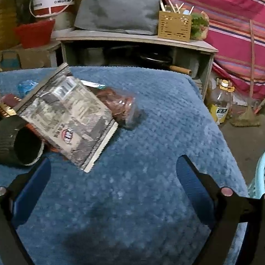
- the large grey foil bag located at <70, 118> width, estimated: 120 mm
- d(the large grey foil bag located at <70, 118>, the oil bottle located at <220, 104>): 1050 mm
